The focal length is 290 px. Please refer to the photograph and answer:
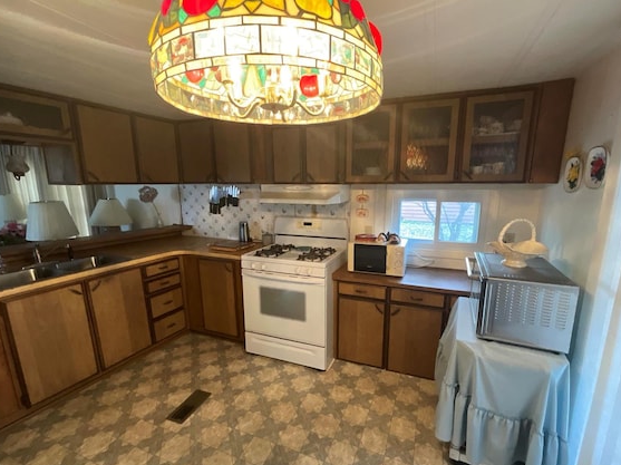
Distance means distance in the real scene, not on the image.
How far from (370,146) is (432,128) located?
19.6 inches

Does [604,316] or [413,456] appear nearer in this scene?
[604,316]

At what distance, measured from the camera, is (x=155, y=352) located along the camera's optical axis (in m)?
2.81

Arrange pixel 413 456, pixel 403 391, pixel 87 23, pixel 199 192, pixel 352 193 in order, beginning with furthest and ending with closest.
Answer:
pixel 199 192 → pixel 352 193 → pixel 403 391 → pixel 413 456 → pixel 87 23

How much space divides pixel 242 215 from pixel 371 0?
257 centimetres

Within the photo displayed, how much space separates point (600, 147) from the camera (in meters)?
1.38

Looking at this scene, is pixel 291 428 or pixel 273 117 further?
pixel 291 428

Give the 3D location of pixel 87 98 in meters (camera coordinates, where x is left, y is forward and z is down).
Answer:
(1.77, 2.43, -1.07)

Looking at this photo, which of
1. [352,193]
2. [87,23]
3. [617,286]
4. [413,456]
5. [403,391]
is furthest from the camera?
[352,193]

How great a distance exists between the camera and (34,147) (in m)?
2.58

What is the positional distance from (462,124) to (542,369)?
66.6 inches

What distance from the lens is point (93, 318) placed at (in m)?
2.34

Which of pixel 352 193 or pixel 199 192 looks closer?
pixel 352 193

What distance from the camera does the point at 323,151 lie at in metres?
2.60

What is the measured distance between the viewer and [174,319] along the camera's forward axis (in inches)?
118

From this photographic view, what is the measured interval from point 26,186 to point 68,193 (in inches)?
11.6

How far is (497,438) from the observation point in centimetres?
140

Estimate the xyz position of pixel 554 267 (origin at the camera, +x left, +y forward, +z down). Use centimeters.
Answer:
(-150, 167, 21)

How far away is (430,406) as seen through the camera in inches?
79.9

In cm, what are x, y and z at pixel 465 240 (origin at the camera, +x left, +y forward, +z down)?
(-139, 250, 7)

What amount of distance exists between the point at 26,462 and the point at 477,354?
265 centimetres

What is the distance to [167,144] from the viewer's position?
314 cm

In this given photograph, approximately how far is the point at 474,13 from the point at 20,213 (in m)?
3.48
